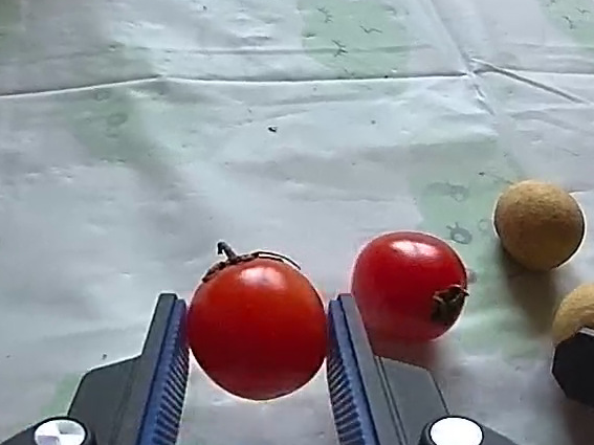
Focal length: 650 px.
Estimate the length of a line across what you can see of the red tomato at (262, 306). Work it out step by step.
True size: about 2.8 cm
Edges: (243, 397), (273, 255)
Size in pixels = sqrt((273 - 243)^2 + (397 - 255)^2) = 145 px
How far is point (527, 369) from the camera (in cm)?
15.4
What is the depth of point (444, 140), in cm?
21.2
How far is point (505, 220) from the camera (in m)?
0.17
